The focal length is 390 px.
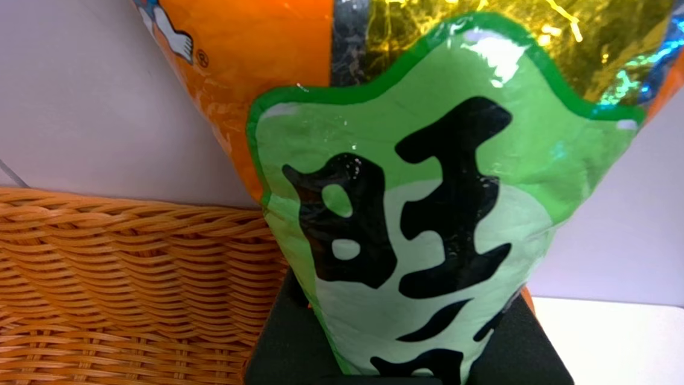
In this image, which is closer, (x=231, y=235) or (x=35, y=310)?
(x=231, y=235)

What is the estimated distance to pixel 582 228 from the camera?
19.9cm

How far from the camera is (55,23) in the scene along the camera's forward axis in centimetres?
10.9

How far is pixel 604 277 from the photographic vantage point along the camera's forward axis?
24.8 centimetres

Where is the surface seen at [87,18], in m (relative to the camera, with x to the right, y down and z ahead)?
(-0.068, -0.047, 0.107)

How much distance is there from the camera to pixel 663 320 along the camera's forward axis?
268mm

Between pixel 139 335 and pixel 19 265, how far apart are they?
65 millimetres

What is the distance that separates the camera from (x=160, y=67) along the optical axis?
119 millimetres

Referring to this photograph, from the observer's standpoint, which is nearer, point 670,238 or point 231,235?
point 231,235

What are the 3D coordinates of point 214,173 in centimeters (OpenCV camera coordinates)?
(-5.0, -0.7, 15.5)

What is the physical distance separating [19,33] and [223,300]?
132 millimetres

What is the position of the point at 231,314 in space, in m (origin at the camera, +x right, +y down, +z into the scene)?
(-0.057, 0.063, 0.201)

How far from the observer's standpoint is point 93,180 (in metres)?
0.158

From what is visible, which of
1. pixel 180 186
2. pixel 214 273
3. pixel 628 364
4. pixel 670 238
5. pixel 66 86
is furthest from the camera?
pixel 628 364

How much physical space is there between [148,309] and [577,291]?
0.882 ft

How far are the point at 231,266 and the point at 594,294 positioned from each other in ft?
0.812

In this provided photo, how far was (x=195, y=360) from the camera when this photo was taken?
0.206m

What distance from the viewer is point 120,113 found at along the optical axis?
129 mm

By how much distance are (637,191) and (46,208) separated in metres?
0.251

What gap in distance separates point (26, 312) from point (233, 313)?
105mm

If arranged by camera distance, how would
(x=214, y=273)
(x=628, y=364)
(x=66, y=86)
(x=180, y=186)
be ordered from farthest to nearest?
(x=628, y=364) → (x=214, y=273) → (x=180, y=186) → (x=66, y=86)

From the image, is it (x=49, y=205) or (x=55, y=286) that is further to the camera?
(x=55, y=286)

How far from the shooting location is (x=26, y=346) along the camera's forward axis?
197 mm
